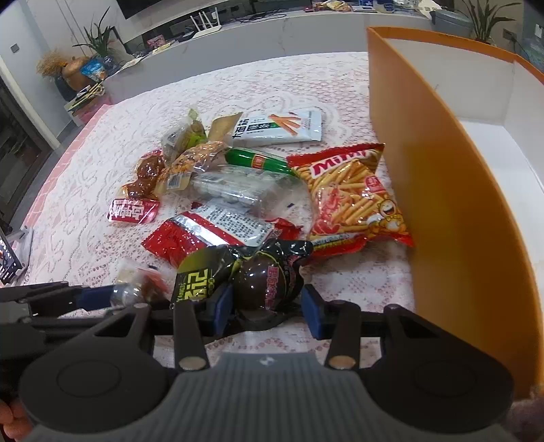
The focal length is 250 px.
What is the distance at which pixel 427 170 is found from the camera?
125 millimetres

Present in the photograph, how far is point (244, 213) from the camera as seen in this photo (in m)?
0.204

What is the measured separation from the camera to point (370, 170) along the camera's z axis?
0.558 ft

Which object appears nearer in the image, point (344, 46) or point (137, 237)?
point (137, 237)

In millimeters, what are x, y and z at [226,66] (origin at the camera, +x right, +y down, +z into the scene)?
(-292, -1117, 1470)

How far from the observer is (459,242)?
0.308 feet

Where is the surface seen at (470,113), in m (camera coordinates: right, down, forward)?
(0.263, -0.152, 0.228)

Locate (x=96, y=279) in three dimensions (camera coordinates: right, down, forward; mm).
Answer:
(-195, 56, 237)

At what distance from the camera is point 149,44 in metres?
1.496

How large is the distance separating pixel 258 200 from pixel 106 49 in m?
2.305

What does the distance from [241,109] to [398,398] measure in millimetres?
374

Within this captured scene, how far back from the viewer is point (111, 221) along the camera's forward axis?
0.920ft

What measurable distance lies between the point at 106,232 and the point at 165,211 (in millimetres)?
90

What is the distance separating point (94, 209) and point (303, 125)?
31.1cm

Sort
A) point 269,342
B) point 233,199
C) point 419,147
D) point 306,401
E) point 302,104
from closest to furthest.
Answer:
point 306,401
point 419,147
point 269,342
point 233,199
point 302,104

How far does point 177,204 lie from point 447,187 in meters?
0.244

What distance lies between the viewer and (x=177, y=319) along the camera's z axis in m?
0.079

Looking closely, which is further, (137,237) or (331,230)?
(137,237)

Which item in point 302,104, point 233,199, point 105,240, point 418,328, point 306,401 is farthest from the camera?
point 302,104

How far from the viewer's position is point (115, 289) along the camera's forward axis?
6.96 inches

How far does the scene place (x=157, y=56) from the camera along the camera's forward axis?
1.390 m

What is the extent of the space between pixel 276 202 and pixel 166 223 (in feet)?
0.346

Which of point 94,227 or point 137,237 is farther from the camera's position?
point 94,227
